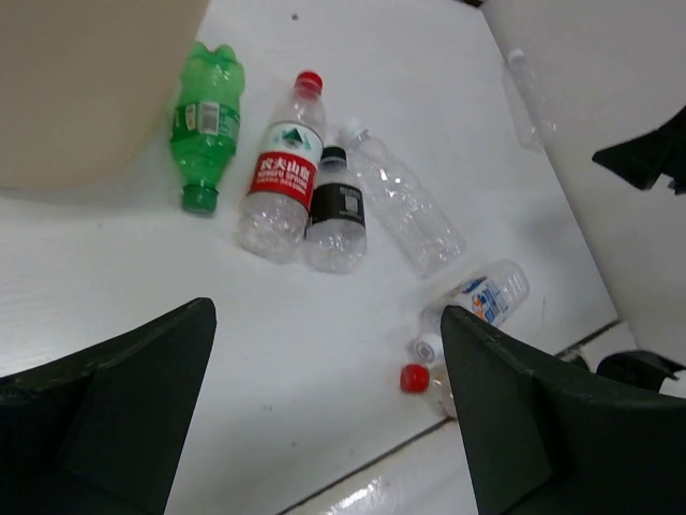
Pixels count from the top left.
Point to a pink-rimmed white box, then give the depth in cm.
I don't see the pink-rimmed white box anywhere in the frame.
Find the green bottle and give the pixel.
x=205, y=119
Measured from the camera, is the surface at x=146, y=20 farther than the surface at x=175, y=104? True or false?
False
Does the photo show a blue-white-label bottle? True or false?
True
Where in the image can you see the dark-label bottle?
x=336, y=204
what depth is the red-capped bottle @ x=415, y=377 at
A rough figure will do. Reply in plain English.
Depth: 44 cm.
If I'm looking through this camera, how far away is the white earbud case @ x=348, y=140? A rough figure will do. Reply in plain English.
The camera can't see the white earbud case from here.
